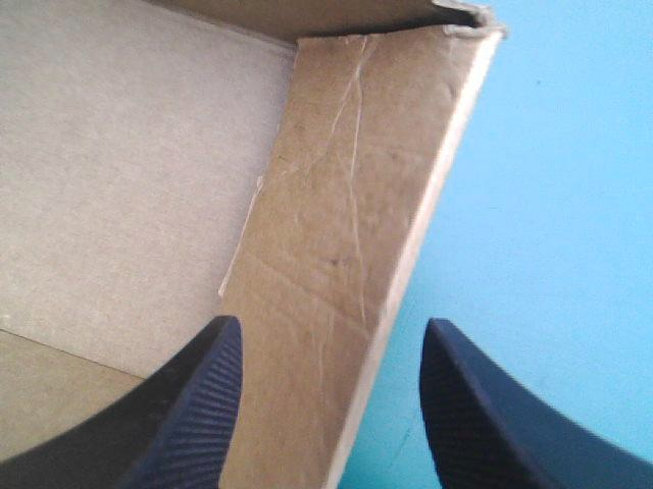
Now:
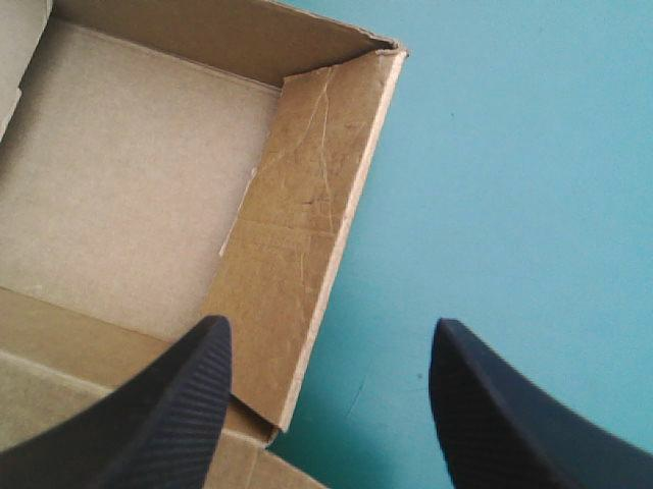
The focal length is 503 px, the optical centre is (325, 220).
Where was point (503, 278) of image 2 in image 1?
[594, 299]
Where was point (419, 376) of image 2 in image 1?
hidden
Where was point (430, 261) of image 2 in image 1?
[496, 277]
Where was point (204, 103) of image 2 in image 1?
[191, 72]
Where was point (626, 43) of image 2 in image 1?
out of view
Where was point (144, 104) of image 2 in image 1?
[110, 75]
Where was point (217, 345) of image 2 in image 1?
on the gripper
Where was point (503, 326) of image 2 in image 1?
[592, 361]
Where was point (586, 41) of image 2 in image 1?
out of view
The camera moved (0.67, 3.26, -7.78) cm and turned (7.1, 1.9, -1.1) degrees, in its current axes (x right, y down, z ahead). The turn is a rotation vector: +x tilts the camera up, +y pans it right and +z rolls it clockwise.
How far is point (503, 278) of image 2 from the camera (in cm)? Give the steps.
Match in image 1: (594, 299)
Lens distortion: small
Without the rotation = (594, 299) rotated by (-7.1, -1.9, 1.1) degrees = (578, 368)
Parallax in y = 368 - 278 = 90 px
Pixels from centre = 368 - 220 = 148 px
Depth = (focal length · move down - pixels from centre · move ahead) / parallax = (503 · 3.26 - 148 · (-7.78)) / 90 = (1639.78 - (-1151.44)) / 90 = 2791.22 / 90 = 31.0 cm
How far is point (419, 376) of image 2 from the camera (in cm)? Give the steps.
Match in image 1: hidden, so can't triangulate
Depth by eye ≈ 30.5 cm
